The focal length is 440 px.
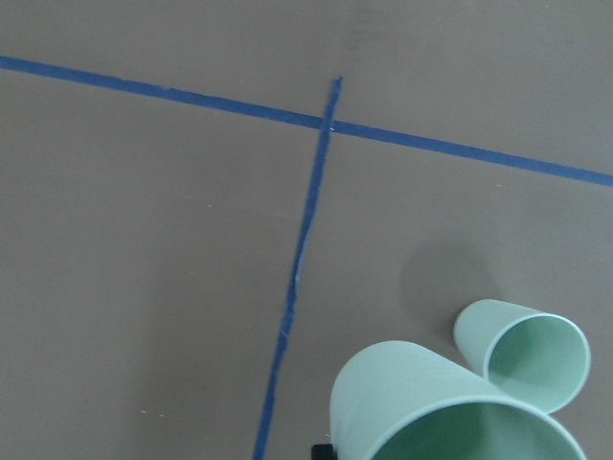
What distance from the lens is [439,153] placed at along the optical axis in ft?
1.25

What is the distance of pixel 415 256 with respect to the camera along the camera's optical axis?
0.39m

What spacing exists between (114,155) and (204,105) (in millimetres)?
84

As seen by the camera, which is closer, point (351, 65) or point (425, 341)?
point (351, 65)

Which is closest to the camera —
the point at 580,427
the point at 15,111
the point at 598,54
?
the point at 15,111

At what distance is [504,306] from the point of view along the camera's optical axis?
360mm

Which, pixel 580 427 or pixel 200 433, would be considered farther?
pixel 580 427

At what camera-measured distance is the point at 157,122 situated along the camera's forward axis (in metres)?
0.36

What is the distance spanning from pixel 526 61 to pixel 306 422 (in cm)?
36.7

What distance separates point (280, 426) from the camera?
395mm

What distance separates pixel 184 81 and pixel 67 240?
6.37 inches

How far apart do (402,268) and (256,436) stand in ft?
0.65

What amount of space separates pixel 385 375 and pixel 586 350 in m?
0.23

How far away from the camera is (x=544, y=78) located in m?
0.38

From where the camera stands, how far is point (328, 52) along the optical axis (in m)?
0.37

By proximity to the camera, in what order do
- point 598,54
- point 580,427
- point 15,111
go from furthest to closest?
point 580,427
point 598,54
point 15,111

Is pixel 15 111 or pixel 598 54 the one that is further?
pixel 598 54

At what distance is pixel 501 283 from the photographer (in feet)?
1.30

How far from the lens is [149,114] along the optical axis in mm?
362

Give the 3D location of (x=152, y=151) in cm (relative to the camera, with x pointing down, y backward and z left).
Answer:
(-6.6, -36.5, 12.6)

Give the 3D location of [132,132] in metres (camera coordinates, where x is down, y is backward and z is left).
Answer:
(-0.081, -0.362, 0.142)

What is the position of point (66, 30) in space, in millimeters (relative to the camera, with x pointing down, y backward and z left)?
(-160, -351, 190)

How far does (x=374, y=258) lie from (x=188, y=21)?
0.813 ft
